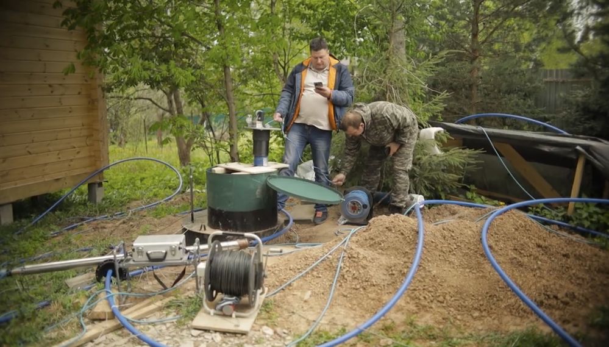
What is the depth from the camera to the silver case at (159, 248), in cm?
305.5
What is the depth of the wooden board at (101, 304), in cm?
297.1
